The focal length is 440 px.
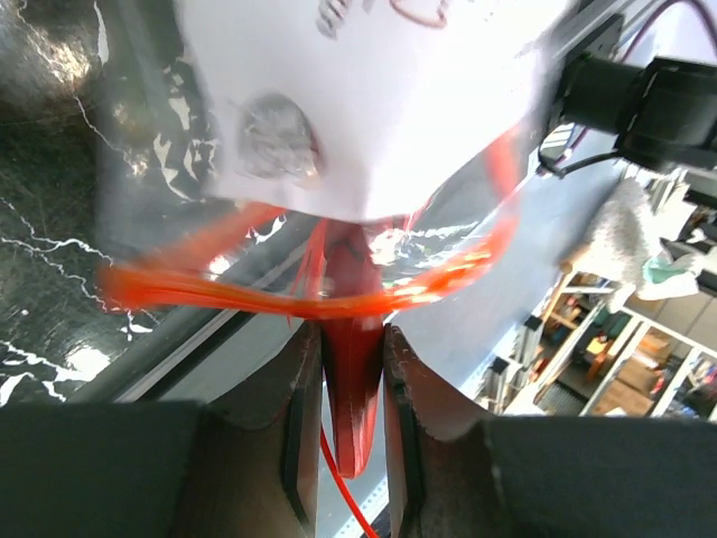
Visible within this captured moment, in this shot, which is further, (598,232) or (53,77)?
(598,232)

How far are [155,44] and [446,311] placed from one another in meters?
0.40

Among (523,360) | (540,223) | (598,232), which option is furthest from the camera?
(523,360)

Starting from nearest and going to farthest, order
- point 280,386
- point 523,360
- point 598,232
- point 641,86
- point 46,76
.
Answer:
point 280,386 < point 46,76 < point 641,86 < point 598,232 < point 523,360

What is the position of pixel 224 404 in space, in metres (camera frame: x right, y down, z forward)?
(-0.023, 0.022, 0.074)

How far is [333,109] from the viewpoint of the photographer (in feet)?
0.30

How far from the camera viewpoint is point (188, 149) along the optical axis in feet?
0.65

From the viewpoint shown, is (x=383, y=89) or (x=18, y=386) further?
(x=18, y=386)

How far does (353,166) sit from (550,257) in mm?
699

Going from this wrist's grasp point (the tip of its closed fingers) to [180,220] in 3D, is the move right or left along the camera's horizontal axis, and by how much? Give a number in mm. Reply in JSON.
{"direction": "left", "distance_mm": 85}

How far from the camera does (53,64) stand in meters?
0.15

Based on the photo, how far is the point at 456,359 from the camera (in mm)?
614

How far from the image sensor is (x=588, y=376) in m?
3.74

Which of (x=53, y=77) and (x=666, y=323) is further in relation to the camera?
(x=666, y=323)

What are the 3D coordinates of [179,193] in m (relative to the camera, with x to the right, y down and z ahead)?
(-0.084, -0.037, 0.204)

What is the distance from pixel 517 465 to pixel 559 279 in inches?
34.91

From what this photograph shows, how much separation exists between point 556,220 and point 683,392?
3.75 metres

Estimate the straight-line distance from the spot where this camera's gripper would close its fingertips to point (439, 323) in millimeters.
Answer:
369

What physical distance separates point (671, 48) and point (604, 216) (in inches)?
10.68

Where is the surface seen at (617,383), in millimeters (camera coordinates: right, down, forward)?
(2191, 941, 3678)

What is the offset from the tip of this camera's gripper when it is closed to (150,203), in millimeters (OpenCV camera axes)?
(-92, -51, 46)

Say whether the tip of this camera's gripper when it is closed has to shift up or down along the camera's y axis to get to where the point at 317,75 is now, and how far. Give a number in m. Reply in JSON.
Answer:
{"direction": "up", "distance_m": 0.060}

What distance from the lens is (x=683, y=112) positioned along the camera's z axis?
349 mm

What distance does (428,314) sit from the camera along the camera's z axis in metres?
0.47

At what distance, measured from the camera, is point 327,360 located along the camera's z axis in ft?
0.42

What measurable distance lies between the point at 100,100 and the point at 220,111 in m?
0.10

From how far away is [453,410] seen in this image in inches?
2.83
